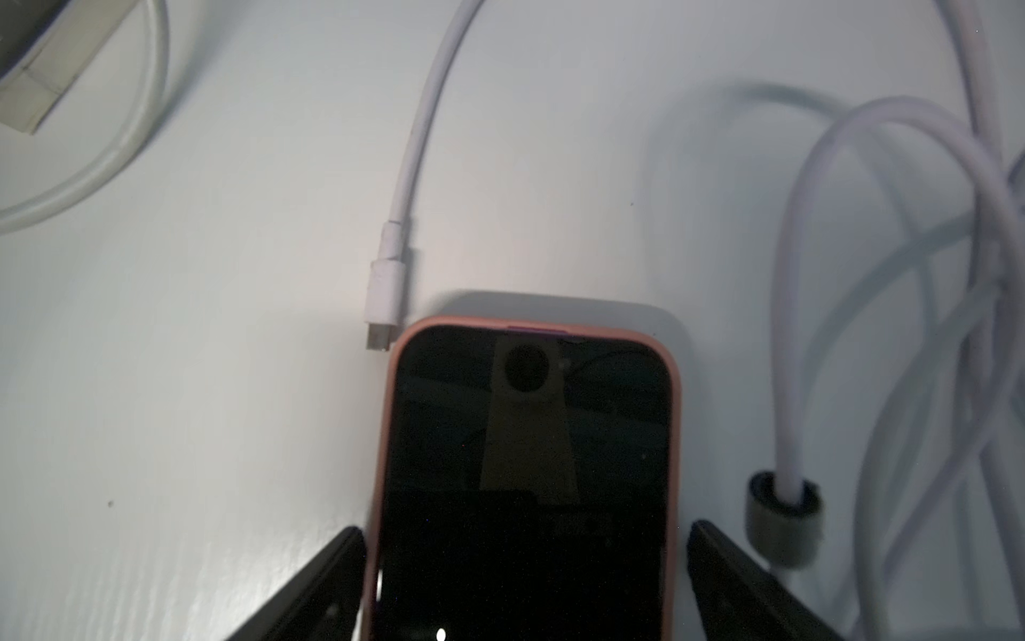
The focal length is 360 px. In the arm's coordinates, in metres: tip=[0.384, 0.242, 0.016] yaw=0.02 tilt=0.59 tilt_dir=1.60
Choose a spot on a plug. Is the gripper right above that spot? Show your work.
Plug: at (385, 289)
Where the gripper would land: (519, 537)
Error right in the picture ≈ -0.039 m
Error up in the picture ≈ 0.062 m
Picture right, in the arm's axes = (cos(yaw), sin(yaw)) = (cos(0.02), sin(0.02)) = (1.000, 0.020)
Picture up, in the arm's axes = (-sin(yaw), cos(yaw)) = (-0.020, 1.000)
Move = error right · picture right + error up · picture up = -0.039 · (1.000, 0.020) + 0.062 · (-0.020, 1.000) = (-0.040, 0.061) m
Goal = tip + move = (0.384, 0.242) + (-0.040, 0.061) = (0.344, 0.303) m
Distance to move = √((-0.040)² + 0.061²) = 0.073 m
Lined up (within 0.02 m)? 0.073 ≥ 0.02, so no
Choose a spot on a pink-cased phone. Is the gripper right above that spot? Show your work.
Pink-cased phone: at (526, 444)
Where the gripper would land: (519, 537)
Error right in the picture ≈ 0.001 m
Error up in the picture ≈ 0.024 m
Picture right, in the arm's axes = (cos(yaw), sin(yaw)) = (cos(0.02), sin(0.02)) = (1.000, 0.020)
Picture up, in the arm's axes = (-sin(yaw), cos(yaw)) = (-0.020, 1.000)
Move = error right · picture right + error up · picture up = 0.001 · (1.000, 0.020) + 0.024 · (-0.020, 1.000) = (0.001, 0.024) m
Goal = tip + move = (0.384, 0.242) + (0.001, 0.024) = (0.385, 0.266) m
Distance to move = √(0.001² + 0.024²) = 0.024 m
Lined up (within 0.02 m)? 0.024 ≥ 0.02, so no
